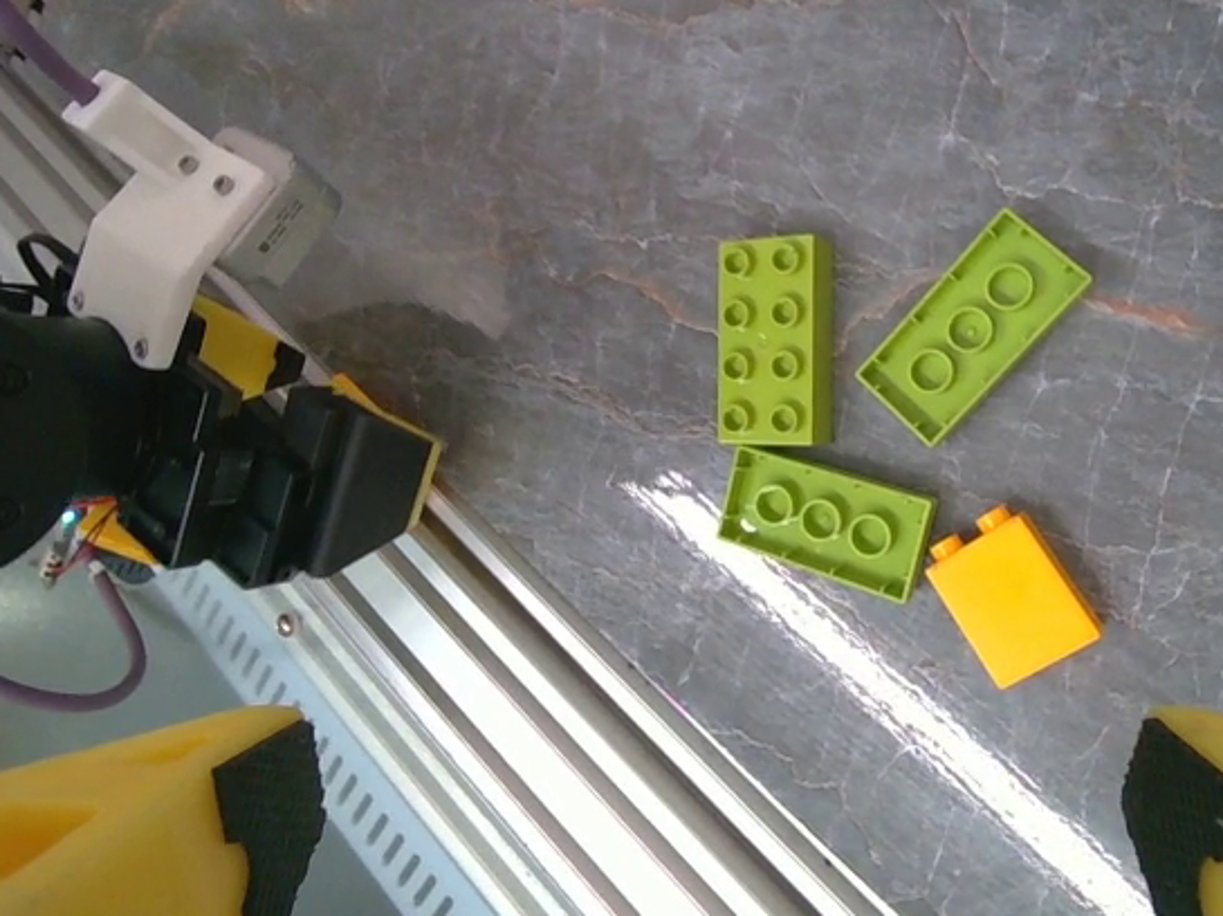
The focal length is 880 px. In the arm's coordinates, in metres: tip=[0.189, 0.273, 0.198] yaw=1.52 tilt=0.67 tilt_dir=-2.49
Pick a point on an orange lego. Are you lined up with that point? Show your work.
Orange lego: pixel (1015, 605)
Going straight down, the gripper lands at: (996, 562)
Gap right in the picture ≈ 0.006 m
Gap up in the picture ≈ -0.012 m
Picture right, in the arm's axes = (cos(yaw), sin(yaw)) = (cos(1.52), sin(1.52)) = (0.051, 0.999)
Picture up, in the arm's axes = (-sin(yaw), cos(yaw)) = (-0.999, 0.051)
Move = gap right · picture right + gap up · picture up = 0.006 · (0.051, 0.999) + (-0.012) · (-0.999, 0.051) = (0.012, 0.005) m
New position = tip + move = (0.189, 0.273) + (0.012, 0.005) = (0.201, 0.278) m
Length of the move = √(0.012² + 0.005²) = 0.013 m
Lined up (within 0.02 m)? 0.013 < 0.02, so yes
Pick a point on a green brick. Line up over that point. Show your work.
Green brick: pixel (1006, 290)
Going straight down, the gripper lands at: (996, 562)
Gap right in the picture ≈ 0.003 m
Gap up in the picture ≈ 0.076 m
Picture right, in the arm's axes = (cos(yaw), sin(yaw)) = (cos(1.52), sin(1.52)) = (0.051, 0.999)
Picture up, in the arm's axes = (-sin(yaw), cos(yaw)) = (-0.999, 0.051)
Move = gap right · picture right + gap up · picture up = 0.003 · (0.051, 0.999) + 0.076 · (-0.999, 0.051) = (-0.076, 0.007) m
New position = tip + move = (0.189, 0.273) + (-0.076, 0.007) = (0.113, 0.280) m
Length of the move = √((-0.076)² + 0.007²) = 0.076 m
Already lined up (within 0.02 m)? 0.076 ≥ 0.02, so no
